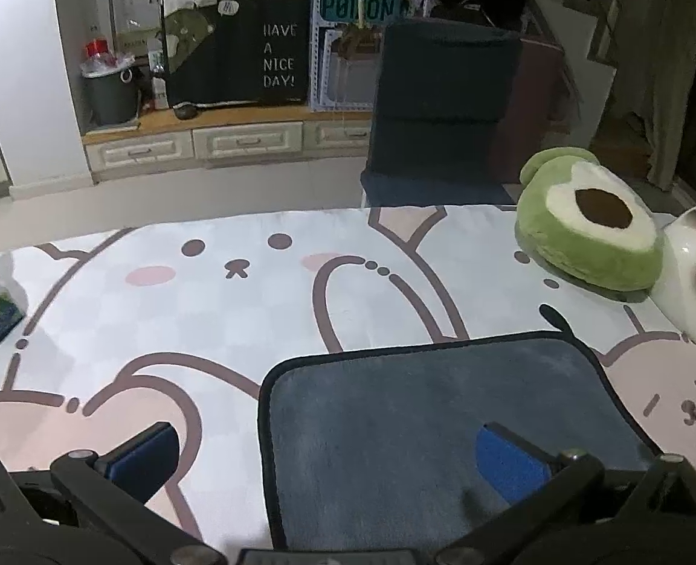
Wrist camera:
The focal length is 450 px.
Camera distance of the dark chair? Don't guess: give "skip" if it isn't shown.
107.1 cm

How far away from the viewer does the green avocado plush sit? Don't guess: give "skip" if it isn't shown.
39.7 cm

Is the separation between the grey-blue towel at (425, 418) and the camera under 10 cm? Don't guess: give "skip" if it isn't shown.
No

At what distance from the camera does pixel (443, 132) appear?
112.2 cm

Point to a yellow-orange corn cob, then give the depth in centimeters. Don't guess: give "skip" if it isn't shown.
skip

